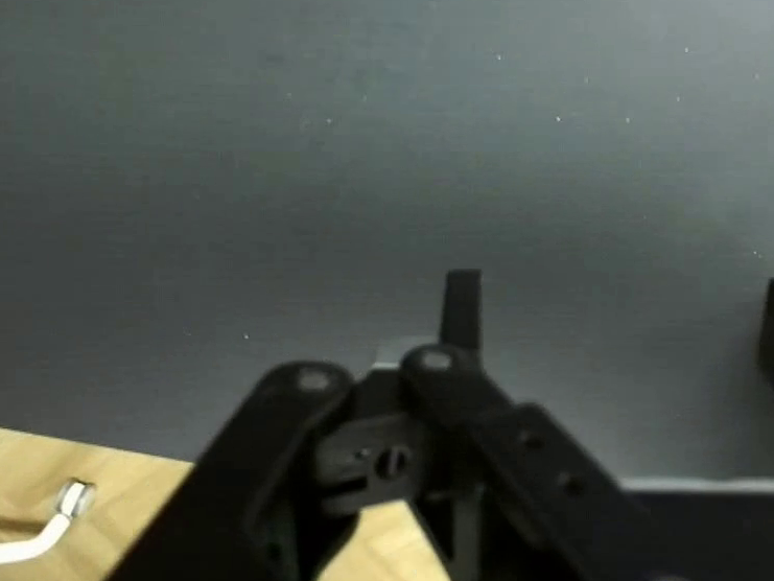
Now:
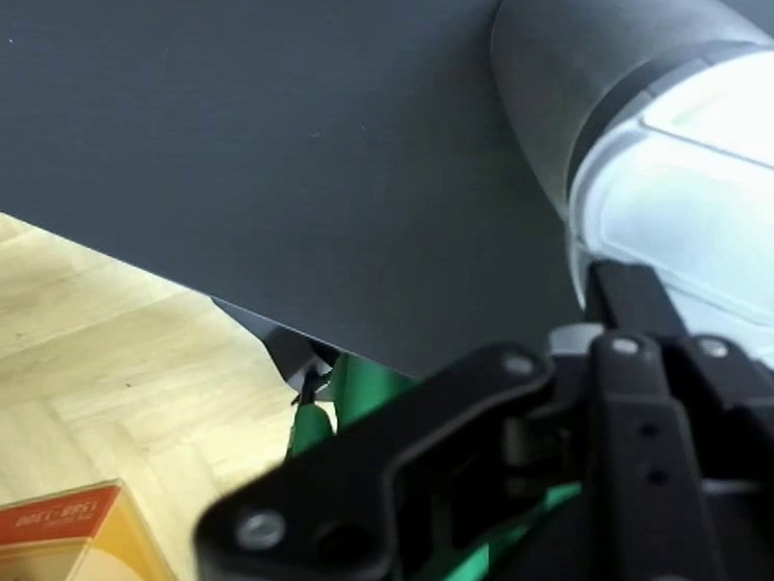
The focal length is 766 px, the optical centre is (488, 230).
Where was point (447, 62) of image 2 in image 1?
[736, 366]
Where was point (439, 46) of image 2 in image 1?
[729, 358]
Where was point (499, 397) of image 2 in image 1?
on the gripper
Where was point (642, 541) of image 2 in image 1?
on the gripper
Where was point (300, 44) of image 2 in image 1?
[637, 378]
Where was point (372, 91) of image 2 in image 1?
[688, 394]
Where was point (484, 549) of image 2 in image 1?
on the gripper
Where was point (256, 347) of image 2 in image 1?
hidden
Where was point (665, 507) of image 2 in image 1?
on the gripper
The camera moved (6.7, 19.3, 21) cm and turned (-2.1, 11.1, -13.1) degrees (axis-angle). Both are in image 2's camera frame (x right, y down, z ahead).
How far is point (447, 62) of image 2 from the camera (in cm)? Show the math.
In image 1: (736, 366)
Lens distortion: small
With the camera's turn undone = (736, 366) rotated by (2.1, -11.1, 13.1) degrees = (548, 367)
Shift in y = 367 - 62 = 305 px
Pixels from centre = 367 - 230 = 137 px
Depth = (focal length · move down - pixels from centre · move ahead) / shift = (766 · 19.3 - 137 · 21) / 305 = (14783.8 - 2877) / 305 = 11906.8 / 305 = 39.0 cm
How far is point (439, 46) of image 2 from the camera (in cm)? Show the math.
In image 1: (729, 358)
Lens distortion: small
With the camera's turn undone = (729, 358) rotated by (2.1, -11.1, 13.1) degrees = (544, 358)
Shift in y = 358 - 46 = 312 px
Pixels from centre = 358 - 230 = 128 px
Depth = (focal length · move down - pixels from centre · move ahead) / shift = (766 · 19.3 - 128 · 21) / 312 = (14783.8 - 2688) / 312 = 12095.8 / 312 = 38.8 cm
